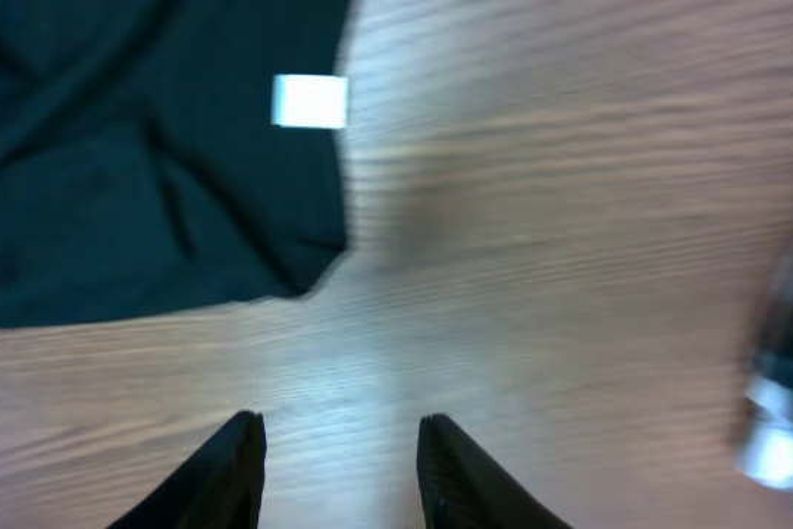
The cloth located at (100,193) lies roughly 258 mm from the fingertips.
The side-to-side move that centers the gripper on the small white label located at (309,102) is 18 mm to the left.
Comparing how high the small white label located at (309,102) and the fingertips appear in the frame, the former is higher.
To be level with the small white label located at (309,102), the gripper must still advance 207 mm.
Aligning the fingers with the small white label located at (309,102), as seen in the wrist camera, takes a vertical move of 42 mm up.
